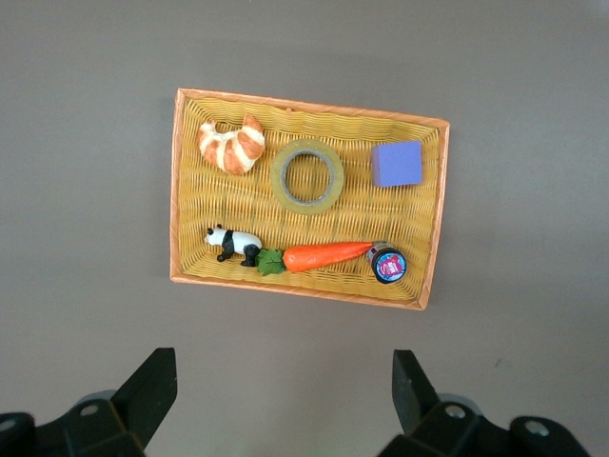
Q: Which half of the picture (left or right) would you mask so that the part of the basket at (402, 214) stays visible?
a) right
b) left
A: b) left
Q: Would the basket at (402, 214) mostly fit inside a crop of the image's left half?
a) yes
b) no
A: b) no
